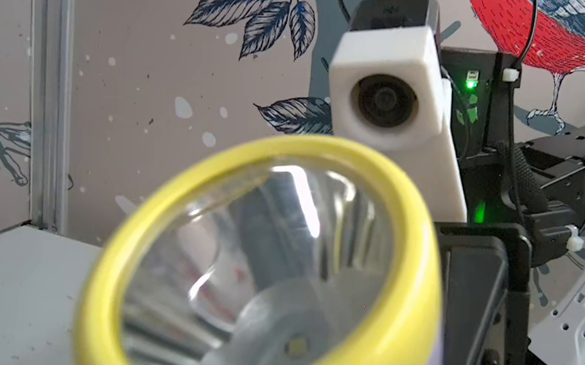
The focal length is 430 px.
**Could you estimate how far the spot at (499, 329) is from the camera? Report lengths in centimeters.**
That's 14.2 centimeters.

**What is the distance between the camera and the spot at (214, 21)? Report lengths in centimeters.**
About 71.0 centimeters.

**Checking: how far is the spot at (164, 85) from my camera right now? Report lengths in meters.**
Roughly 0.758 meters.

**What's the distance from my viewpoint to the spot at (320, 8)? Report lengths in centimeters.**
I'd say 65.8 centimeters.

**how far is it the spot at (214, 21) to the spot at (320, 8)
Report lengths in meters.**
approx 0.167 meters

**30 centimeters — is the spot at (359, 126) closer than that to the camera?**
yep

